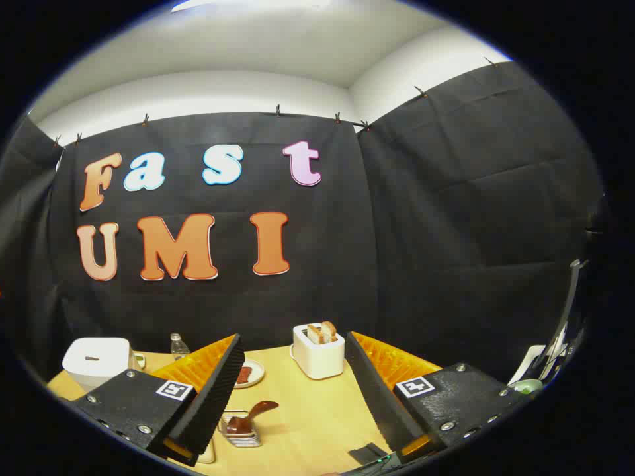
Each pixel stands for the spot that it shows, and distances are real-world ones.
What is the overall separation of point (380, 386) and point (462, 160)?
37.60 inches

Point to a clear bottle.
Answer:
(177, 345)

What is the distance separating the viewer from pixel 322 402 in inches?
16.38

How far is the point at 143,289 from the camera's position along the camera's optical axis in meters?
0.681

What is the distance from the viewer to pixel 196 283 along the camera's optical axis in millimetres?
787

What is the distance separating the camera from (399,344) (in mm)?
876

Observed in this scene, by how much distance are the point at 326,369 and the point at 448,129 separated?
1169 millimetres

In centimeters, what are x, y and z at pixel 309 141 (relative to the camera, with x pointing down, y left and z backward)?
(-60.6, 3.3, -106.6)

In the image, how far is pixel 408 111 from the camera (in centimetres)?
88.3

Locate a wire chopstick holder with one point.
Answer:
(241,434)

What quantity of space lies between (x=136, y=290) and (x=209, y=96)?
1.382m

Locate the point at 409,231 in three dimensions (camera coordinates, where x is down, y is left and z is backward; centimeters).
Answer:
(-3.8, -43.0, -93.5)

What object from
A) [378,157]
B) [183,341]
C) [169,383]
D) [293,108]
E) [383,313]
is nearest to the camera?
[169,383]

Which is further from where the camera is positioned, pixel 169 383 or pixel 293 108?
pixel 293 108

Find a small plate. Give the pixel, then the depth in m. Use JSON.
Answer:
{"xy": [248, 373], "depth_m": 0.570}

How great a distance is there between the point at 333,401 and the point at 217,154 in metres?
1.193

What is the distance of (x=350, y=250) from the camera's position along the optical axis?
3.474ft

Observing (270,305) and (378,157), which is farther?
(378,157)

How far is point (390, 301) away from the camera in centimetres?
98.0

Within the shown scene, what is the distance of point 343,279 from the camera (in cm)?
104.3

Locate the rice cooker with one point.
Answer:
(95,360)

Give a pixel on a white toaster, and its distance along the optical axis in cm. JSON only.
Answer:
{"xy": [319, 350], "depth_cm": 53.6}
